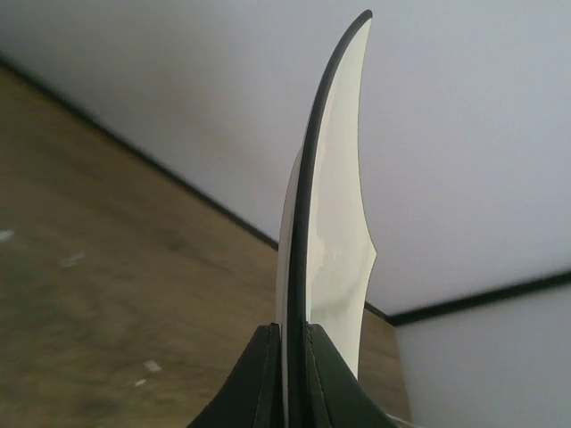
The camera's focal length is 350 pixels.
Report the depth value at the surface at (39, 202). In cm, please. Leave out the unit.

33.1

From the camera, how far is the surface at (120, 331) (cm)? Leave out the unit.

34.8

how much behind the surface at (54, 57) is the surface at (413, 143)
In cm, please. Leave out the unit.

11.6

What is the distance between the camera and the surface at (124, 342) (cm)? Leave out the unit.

34.6

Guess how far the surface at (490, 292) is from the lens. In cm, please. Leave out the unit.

89.5

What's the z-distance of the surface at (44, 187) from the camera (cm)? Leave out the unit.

34.0

